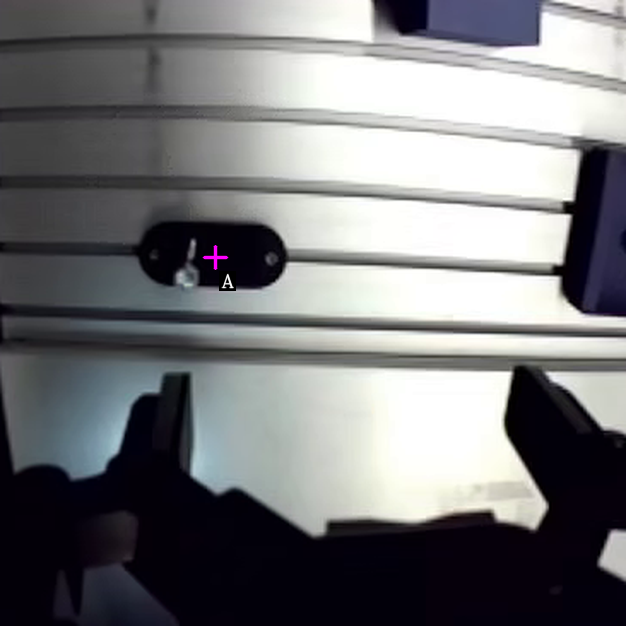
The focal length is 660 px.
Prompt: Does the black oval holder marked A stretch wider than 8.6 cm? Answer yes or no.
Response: No.

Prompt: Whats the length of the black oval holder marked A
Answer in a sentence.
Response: I'd put the black oval holder marked A at 10.6 cm.

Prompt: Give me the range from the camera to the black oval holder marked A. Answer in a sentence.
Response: The depth is 45.3 cm.

